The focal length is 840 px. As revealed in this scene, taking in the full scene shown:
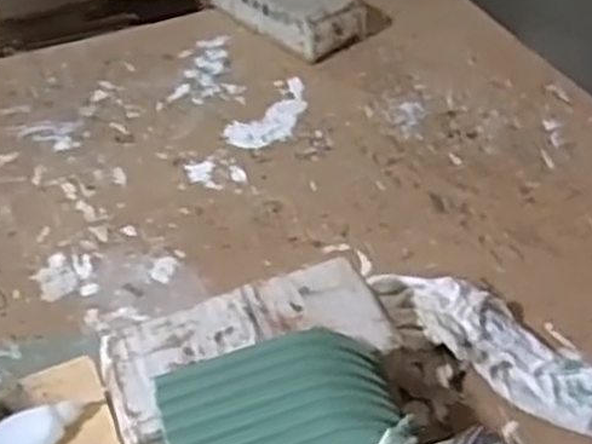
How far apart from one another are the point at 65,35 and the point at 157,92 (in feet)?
3.884

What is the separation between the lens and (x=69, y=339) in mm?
803

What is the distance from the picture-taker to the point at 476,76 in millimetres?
1104

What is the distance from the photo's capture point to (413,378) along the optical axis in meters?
0.738

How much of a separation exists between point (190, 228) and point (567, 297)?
393mm

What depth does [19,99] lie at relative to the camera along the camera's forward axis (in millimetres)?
1059

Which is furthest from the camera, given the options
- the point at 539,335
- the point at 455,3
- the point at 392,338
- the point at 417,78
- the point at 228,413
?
the point at 455,3

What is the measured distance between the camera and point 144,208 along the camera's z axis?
3.043 ft

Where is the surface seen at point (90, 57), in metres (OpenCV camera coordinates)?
(-0.281, -0.225, 1.142)

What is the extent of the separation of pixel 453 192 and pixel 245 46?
1.268 ft

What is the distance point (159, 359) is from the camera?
0.664 meters

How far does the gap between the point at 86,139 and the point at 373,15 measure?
0.439 meters

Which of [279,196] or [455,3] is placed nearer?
[279,196]

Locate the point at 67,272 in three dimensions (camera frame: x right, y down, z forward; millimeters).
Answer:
(-234, 52, 861)

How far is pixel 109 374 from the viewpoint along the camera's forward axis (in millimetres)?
666

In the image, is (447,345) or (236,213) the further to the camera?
(236,213)

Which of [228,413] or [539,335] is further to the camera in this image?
[539,335]

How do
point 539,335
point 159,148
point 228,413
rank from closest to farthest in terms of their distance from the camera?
point 228,413 < point 539,335 < point 159,148

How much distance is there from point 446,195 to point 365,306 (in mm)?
289

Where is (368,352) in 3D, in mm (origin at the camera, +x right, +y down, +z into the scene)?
(57, 102, 661)

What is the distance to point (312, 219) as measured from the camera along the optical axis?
3.002ft

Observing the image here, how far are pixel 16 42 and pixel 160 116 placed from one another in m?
1.171

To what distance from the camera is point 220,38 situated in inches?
46.04
